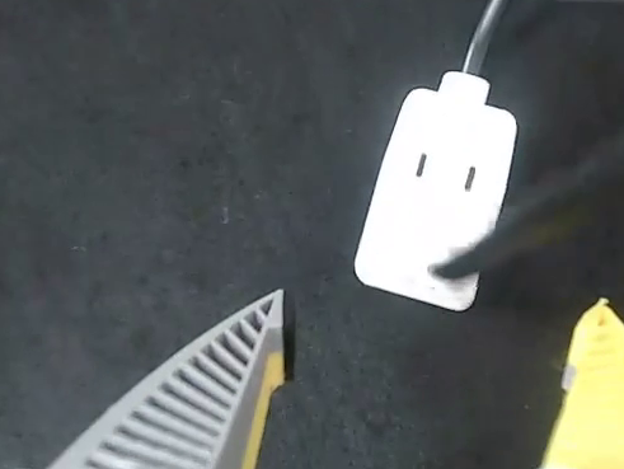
Next, the distance between the white outlet socket at 437,214 and point 455,182. In m, please. Reply in plain English. A string stretched from the white outlet socket at 437,214 to point 455,182 would measure 0.008 m.
whether point 481,329 is farther from the viewer than the white outlet socket at 437,214
Reply YES or NO. YES
Say which is more distant from the camera: point 398,20 or point 455,182. Reply in plain English. Measured from the camera, the farther of point 398,20 and point 455,182 is point 398,20.
depth of point 505,434
In m, please. Reply in plain English. Measured from the camera, point 505,434 is 0.157 m away.
how far point 481,329 from point 505,434
In m, please. Reply in plain English. A straight line from point 481,329 to point 505,434 would be 0.029 m long.
Range to point 324,54, in m? Reply in plain English. Along the camera's viewing axis, point 324,54 is 0.156 m out.
